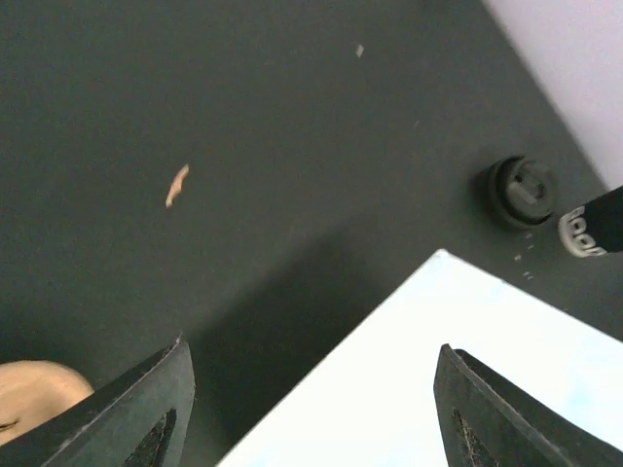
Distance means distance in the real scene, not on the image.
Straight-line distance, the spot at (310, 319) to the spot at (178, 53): 0.276 meters.
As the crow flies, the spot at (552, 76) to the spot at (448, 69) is 0.249 meters.
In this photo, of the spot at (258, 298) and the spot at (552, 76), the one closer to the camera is the spot at (258, 298).
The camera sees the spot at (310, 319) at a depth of 0.326 meters.
